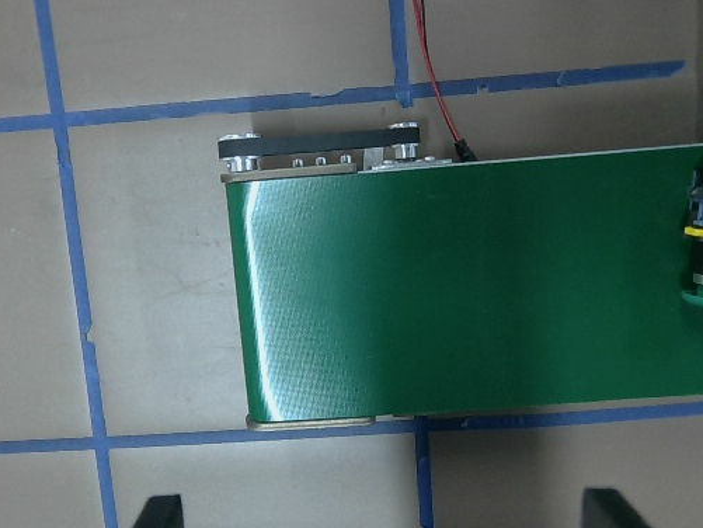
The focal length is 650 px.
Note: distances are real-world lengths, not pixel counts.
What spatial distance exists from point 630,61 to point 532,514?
1.081 ft

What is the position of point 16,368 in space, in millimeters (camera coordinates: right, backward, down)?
(-250, -476, 78)

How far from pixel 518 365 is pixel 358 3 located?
10.12 inches

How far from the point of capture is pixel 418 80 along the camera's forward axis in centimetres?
44.3

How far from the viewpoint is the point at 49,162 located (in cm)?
45.2

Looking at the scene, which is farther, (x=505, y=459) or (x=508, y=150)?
(x=505, y=459)

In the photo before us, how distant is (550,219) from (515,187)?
1.12 inches

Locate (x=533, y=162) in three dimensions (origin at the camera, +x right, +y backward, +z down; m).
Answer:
(0.105, -0.382, -0.059)

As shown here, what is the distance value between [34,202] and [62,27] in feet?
0.40

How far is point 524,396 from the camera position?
0.40m

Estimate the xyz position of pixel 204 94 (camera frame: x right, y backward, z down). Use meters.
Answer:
(-0.101, -0.445, -0.116)

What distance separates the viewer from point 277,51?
17.35 inches

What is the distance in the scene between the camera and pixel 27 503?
49.2 centimetres

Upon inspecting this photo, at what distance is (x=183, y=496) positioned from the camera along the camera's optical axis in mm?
490

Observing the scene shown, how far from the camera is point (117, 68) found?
443 millimetres

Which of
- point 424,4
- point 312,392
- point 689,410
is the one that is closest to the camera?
point 312,392

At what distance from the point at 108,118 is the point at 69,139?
0.105 ft

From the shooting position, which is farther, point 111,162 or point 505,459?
point 505,459

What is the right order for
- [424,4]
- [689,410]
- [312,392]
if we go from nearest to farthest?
[312,392], [424,4], [689,410]

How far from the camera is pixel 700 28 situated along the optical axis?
43.8 centimetres

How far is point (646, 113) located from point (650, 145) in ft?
0.07

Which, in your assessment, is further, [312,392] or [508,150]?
[508,150]

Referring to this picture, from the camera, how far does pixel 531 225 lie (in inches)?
15.26
